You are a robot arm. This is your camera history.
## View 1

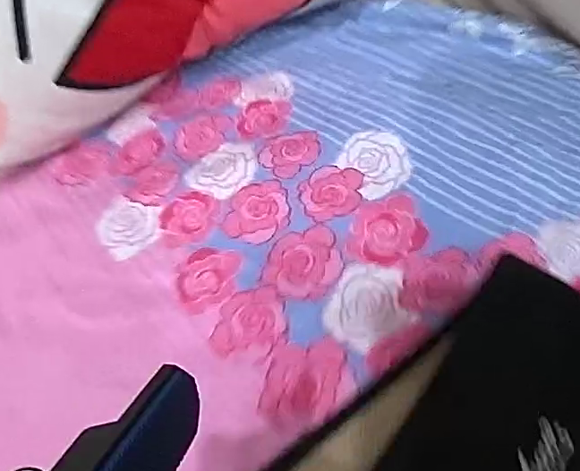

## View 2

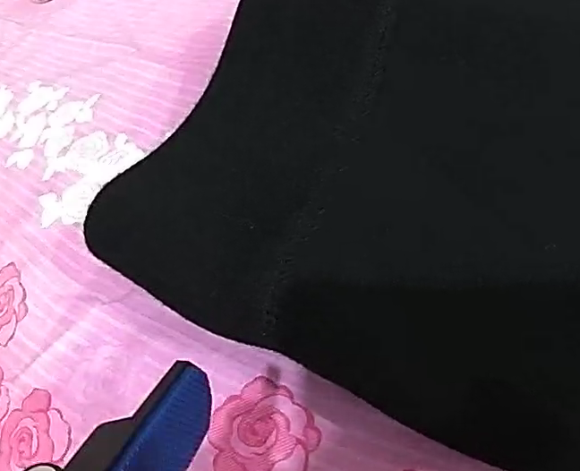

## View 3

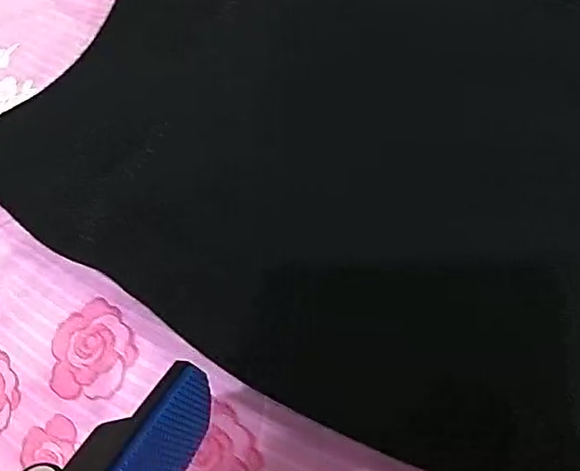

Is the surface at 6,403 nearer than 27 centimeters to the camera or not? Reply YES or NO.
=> YES
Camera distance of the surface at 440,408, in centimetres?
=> 15.2 centimeters
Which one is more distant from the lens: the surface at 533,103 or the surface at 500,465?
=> the surface at 533,103
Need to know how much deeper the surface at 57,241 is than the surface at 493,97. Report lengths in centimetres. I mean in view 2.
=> 6.0 centimeters
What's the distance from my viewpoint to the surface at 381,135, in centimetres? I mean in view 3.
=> 19.7 centimeters
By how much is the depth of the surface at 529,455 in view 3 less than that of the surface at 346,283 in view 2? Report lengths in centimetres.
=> 3.0 centimeters
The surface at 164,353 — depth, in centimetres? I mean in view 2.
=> 20.2 centimeters
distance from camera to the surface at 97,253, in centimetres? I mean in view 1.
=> 27.1 centimeters
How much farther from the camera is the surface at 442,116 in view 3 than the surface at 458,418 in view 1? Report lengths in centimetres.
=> 2.7 centimeters
